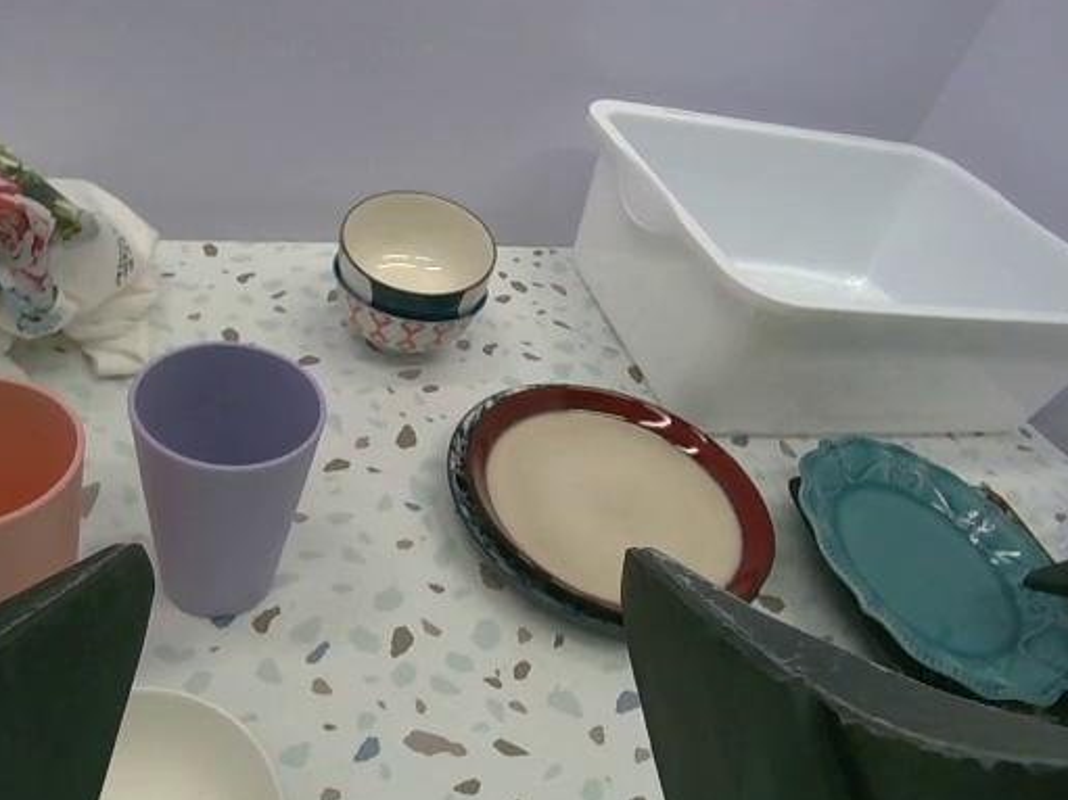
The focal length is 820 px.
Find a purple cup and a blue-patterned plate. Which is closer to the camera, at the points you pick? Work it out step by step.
Purple cup: pixel (228, 418), depth ≈ 41.0 cm
Blue-patterned plate: pixel (933, 560), depth ≈ 55.4 cm
Comparison: 41.0 < 55.4
Closer to the camera: purple cup
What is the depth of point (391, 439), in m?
0.558
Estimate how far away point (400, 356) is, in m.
0.630
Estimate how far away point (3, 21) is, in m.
0.568
